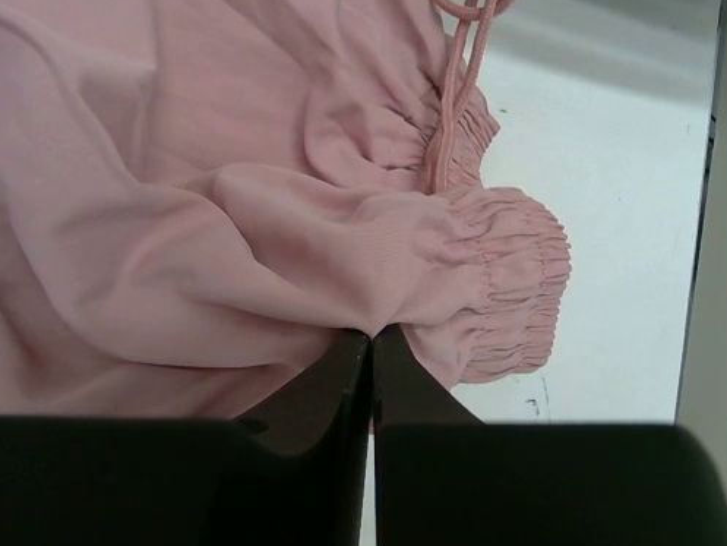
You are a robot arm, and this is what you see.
1. What's the z-distance of the point at (601, 242) from the camera in millimetres? Roughly is fine.
~358 millimeters.
2. Camera-to-point at (331, 543) range in millimetres? Roughly is fine.
~65 millimeters.
3. How much depth separates the point at (615, 523) from the point at (114, 404) in millimetres? Roughly is fine.
~145 millimeters.
4. From where this photo was taken, how far away is the point at (185, 123) in millimetres? Roughly is fine.
~186 millimeters.
5. What's the distance to the point at (644, 343) from the camera position in millimetres? Roughly is fine.
~390 millimeters.
6. Compute the depth of the point at (98, 233) in camera coordinates. Give it in millimetres. Roughly is fine.
~158 millimeters.
